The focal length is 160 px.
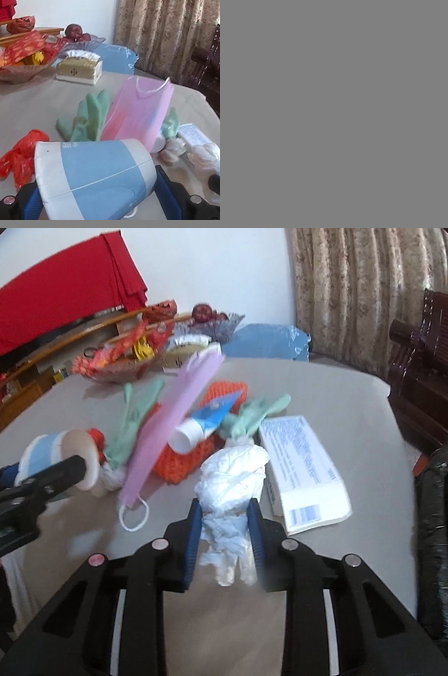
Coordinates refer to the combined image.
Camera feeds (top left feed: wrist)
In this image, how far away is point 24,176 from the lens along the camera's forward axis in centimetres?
16.3

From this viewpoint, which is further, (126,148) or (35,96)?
(35,96)

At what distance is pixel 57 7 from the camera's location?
153.9 centimetres

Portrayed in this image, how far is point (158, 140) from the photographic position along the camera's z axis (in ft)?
0.659

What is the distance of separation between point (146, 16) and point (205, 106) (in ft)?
6.627

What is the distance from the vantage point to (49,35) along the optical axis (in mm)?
488

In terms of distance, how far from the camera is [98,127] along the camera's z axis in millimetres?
211

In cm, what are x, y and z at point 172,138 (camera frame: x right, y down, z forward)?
(9.9, 4.4, 23.8)

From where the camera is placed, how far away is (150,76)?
2.113m

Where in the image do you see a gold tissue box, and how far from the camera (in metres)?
[80, 69], 0.424 metres

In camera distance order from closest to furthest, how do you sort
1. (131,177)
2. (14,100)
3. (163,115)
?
(131,177) < (163,115) < (14,100)

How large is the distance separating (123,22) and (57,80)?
223.1 cm

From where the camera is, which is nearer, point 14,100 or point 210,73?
point 14,100

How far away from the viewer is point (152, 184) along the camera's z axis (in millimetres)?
97

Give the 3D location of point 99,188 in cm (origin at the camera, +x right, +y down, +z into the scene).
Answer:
(-0.6, 4.6, 8.5)

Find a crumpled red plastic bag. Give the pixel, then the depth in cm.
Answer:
[18,158], 17.2 cm

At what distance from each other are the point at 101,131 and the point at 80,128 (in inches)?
1.25

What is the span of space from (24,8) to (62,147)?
70.46 inches

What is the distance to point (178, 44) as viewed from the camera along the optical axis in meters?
1.826

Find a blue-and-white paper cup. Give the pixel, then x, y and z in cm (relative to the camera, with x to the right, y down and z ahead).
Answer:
[94, 182], at (-0.9, 4.2, 8.7)
